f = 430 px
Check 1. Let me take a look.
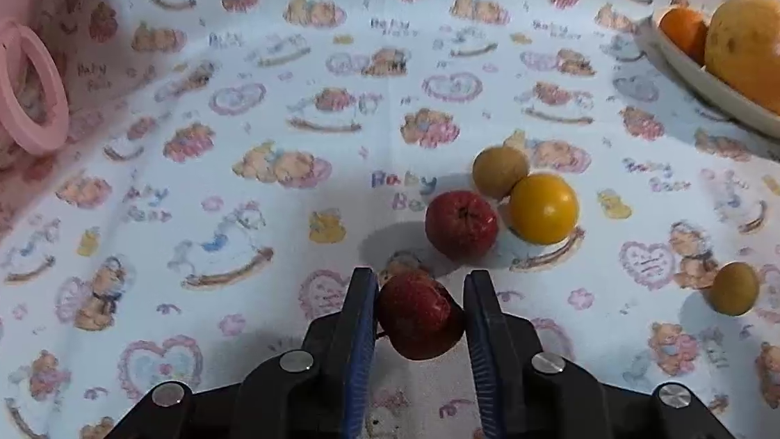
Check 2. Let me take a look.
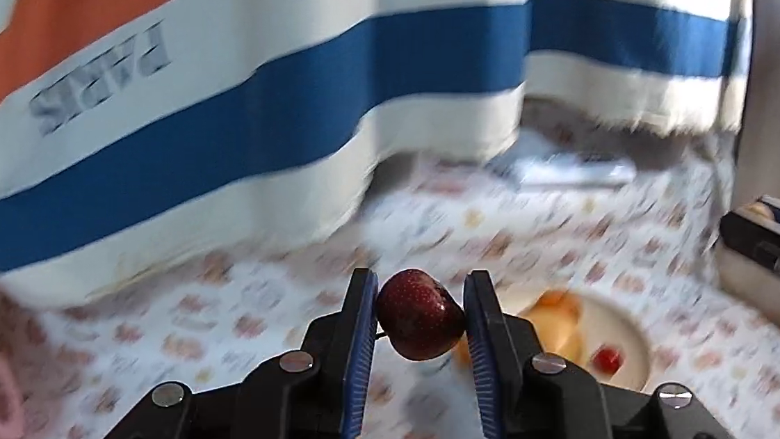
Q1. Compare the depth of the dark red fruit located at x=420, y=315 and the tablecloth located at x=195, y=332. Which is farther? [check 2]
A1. the tablecloth

